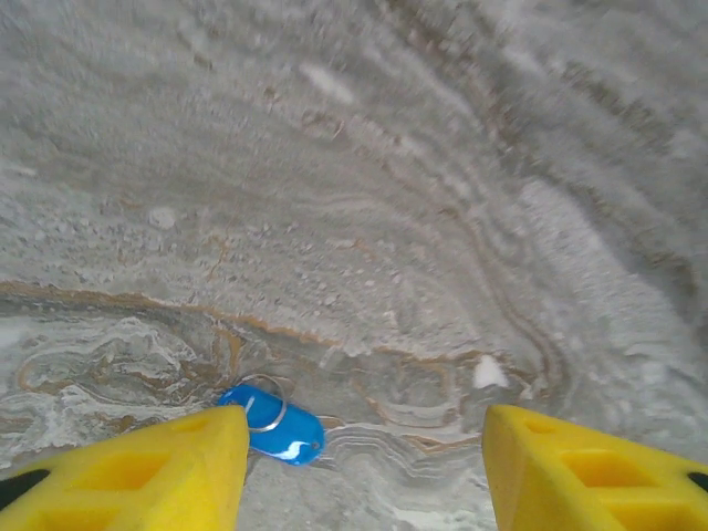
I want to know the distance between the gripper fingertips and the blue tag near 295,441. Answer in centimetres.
10.0 centimeters
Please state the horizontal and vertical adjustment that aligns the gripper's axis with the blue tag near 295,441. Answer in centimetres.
left: 2.9 centimeters and down: 7.2 centimeters
